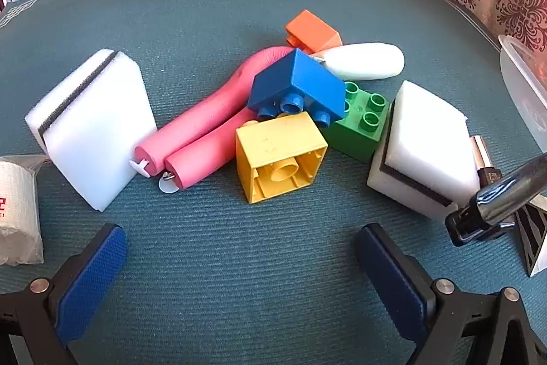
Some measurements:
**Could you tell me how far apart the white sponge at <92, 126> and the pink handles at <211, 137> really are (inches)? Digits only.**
2.0

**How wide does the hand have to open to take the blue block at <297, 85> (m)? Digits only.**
0.025

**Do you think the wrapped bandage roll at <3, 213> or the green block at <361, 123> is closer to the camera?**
wrapped bandage roll

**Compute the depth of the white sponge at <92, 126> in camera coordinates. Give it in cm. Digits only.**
9.2

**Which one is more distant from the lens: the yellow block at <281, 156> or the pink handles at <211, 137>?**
pink handles

